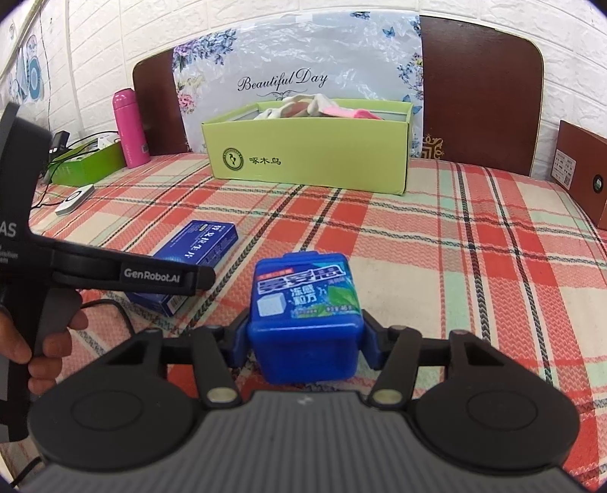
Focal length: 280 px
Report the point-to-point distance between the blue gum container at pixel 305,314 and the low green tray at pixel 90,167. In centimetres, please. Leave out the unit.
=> 66.1
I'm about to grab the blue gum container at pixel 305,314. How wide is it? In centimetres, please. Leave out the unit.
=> 4.8
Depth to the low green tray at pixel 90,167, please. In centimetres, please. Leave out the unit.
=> 49.8
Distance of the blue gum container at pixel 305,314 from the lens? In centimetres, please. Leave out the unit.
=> 11.4
